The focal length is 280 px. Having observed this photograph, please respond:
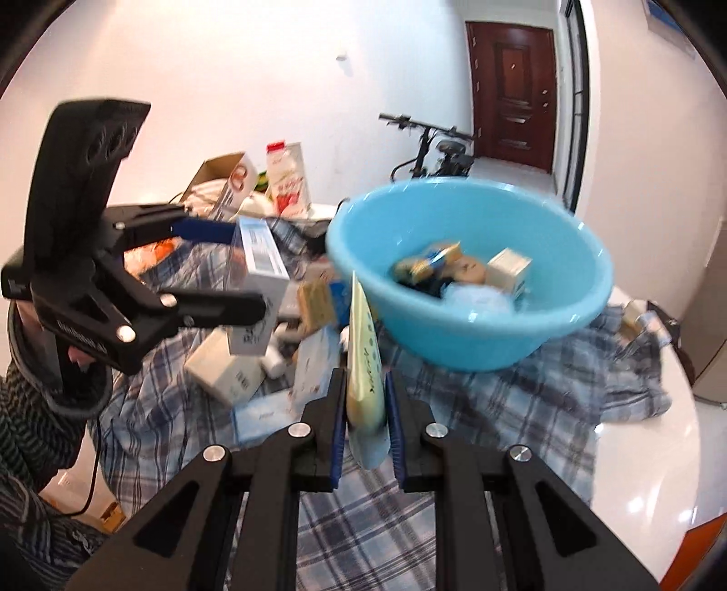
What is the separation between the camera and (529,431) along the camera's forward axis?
21.2 centimetres

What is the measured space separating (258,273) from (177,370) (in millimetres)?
281

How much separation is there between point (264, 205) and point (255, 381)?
378mm

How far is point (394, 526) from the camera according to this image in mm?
173

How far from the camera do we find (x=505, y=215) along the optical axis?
352 mm

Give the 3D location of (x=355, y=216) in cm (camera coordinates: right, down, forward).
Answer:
(-0.8, -9.9, 30.3)

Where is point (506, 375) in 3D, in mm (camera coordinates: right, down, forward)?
(151, 74, 260)

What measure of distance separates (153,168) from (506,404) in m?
1.03

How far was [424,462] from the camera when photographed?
0.227ft

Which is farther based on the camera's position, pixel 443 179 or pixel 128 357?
pixel 443 179

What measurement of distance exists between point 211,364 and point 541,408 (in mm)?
336

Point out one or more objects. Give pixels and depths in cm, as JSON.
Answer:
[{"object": "upright yellow tube", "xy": [363, 364], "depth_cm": 10.1}]

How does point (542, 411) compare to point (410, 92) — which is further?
point (410, 92)

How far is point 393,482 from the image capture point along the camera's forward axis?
0.20 meters

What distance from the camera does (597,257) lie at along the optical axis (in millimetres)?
205

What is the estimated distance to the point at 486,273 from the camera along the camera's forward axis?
0.34 metres

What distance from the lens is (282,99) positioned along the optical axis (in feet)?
2.90

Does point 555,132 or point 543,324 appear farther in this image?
point 555,132
